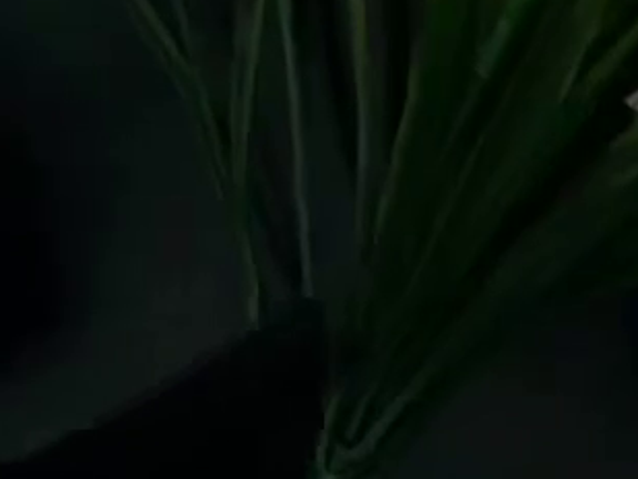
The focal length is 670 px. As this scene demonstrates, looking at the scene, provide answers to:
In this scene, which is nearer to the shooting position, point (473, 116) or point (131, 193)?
point (473, 116)

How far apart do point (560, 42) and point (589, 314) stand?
0.144 ft

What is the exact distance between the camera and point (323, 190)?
0.12 m

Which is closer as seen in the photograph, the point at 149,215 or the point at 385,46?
the point at 385,46

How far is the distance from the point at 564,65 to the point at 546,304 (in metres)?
0.03

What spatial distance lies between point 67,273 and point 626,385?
0.13 m

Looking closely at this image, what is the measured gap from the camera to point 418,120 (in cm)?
9.0

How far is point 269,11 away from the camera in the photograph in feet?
0.37

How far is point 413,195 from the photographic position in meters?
0.09

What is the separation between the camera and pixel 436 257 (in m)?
0.09

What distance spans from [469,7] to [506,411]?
0.07 meters

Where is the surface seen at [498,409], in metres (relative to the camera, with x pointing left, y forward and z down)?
(-0.031, 0.114, 0.030)

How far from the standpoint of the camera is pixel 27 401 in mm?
189

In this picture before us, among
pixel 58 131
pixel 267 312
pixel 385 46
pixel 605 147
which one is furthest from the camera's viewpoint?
pixel 58 131

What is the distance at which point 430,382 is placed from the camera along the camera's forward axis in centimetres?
9.8

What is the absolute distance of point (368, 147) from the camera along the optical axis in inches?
4.02

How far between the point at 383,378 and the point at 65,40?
4.12 inches

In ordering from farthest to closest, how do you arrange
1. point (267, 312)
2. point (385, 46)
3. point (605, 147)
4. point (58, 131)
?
point (58, 131) → point (267, 312) → point (385, 46) → point (605, 147)

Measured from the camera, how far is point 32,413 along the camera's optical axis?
0.19m

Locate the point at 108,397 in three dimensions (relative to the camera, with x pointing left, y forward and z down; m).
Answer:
(0.049, 0.173, 0.038)

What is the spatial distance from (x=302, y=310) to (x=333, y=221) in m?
0.02

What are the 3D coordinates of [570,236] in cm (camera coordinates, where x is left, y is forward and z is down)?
(-3.2, 8.2, 0.0)

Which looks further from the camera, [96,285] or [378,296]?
[96,285]
